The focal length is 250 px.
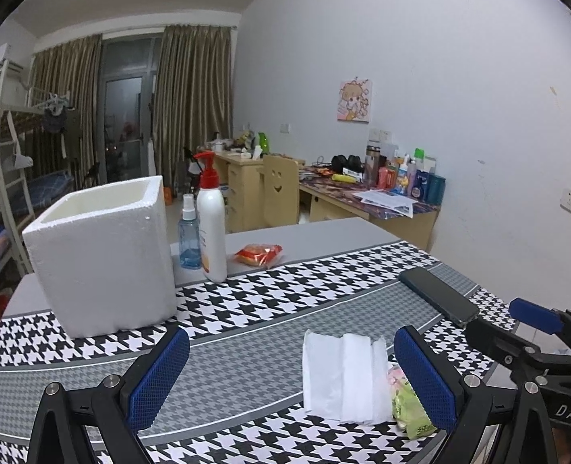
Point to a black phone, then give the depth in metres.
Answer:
[438,295], 0.351 metres

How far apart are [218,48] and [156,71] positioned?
0.994 metres

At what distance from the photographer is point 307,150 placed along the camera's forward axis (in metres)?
2.004

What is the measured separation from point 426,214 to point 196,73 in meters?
3.574

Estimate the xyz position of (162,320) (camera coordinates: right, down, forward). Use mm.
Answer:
(-161, 111, 279)

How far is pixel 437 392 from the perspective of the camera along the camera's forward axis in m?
0.059

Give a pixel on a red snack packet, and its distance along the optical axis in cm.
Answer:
[259, 254], 43.0 cm

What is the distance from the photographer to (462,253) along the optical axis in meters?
0.988

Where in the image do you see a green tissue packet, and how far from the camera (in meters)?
[410, 408], 0.157 meters

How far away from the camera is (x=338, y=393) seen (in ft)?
0.681

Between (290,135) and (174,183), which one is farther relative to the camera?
(174,183)

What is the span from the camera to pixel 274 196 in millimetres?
1326

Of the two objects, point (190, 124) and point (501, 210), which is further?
point (190, 124)

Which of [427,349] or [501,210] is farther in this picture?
[501,210]

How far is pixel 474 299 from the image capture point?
14.26 inches

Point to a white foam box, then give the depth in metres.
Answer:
(104, 257), 0.212 metres

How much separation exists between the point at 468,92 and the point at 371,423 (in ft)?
4.327

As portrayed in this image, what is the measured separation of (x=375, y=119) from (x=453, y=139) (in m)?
0.535

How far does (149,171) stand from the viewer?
10.818ft

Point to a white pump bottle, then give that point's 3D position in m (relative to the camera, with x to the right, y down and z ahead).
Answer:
(213,225), at (-0.102, -0.010, 0.342)

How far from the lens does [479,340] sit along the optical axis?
100mm

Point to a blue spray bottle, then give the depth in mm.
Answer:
[189,233], 391 mm

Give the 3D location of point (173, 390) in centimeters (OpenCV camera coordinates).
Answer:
(-11.5, 15.7, 19.5)
